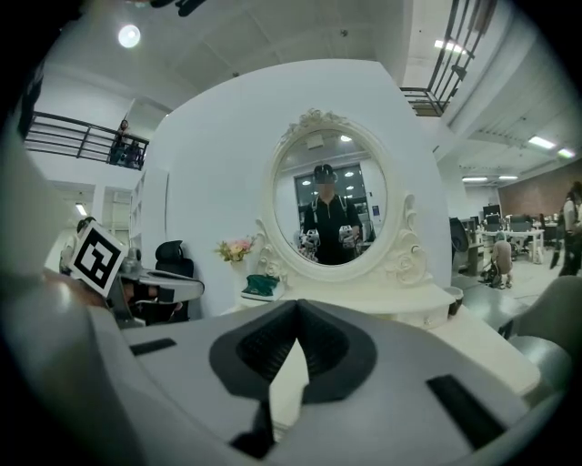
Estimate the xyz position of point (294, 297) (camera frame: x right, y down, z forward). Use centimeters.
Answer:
(0.0, 24.9, 49.5)

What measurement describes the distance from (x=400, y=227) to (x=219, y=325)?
52.3 cm

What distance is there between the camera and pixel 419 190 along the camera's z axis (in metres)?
0.378

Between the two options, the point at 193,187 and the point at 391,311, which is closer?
the point at 391,311

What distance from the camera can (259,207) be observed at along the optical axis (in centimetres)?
61.1

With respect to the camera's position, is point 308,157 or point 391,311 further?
point 308,157

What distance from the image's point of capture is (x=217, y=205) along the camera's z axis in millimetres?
738

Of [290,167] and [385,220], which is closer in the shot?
[385,220]

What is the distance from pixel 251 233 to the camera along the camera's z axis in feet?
2.070

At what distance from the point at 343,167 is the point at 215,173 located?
75.4cm

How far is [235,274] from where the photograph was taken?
0.585 meters

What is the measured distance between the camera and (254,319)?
74mm

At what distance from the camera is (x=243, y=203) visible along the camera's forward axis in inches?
25.79

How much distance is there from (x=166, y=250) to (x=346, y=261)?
123.2cm

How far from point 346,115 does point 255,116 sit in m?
0.518

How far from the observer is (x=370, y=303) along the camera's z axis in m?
0.365

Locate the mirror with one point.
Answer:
(331, 209)

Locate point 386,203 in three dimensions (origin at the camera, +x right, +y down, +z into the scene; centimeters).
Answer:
(33.6, -10.4, 43.7)
